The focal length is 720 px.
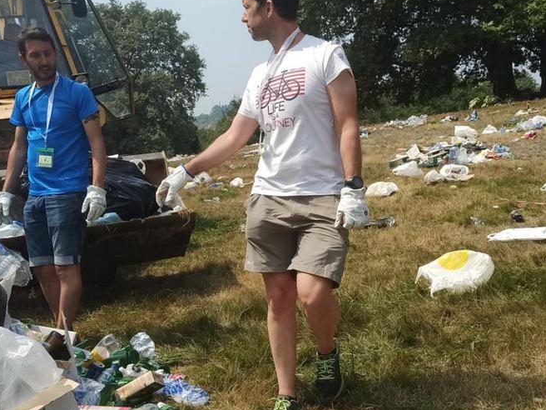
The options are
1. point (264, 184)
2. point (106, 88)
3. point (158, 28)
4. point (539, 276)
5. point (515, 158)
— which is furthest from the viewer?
point (158, 28)

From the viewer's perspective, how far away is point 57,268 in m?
3.81

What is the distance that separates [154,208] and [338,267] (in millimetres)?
2579

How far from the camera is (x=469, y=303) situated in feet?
12.7

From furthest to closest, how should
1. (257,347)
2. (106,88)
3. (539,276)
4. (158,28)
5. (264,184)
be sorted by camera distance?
1. (158,28)
2. (106,88)
3. (539,276)
4. (257,347)
5. (264,184)

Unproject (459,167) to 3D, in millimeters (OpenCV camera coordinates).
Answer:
(2161, -430, 8227)

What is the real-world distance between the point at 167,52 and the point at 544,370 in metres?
37.4

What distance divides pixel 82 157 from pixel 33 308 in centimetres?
150

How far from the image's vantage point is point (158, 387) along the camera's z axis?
313 cm

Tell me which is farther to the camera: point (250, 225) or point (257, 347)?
point (257, 347)

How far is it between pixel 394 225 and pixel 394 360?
2.94 m

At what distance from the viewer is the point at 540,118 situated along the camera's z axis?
484 inches

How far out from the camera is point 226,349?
354cm

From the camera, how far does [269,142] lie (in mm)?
2838

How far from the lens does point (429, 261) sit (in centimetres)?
483

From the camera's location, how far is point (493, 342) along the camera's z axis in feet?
11.1

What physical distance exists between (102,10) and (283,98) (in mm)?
37963

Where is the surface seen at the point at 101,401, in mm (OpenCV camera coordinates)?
(-737, 843, 3086)

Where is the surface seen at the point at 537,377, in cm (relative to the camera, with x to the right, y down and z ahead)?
(115, 75, 303)

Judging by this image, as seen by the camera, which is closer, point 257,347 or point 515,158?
point 257,347

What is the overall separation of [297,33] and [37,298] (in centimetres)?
301

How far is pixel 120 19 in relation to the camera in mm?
39239

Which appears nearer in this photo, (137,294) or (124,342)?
(124,342)
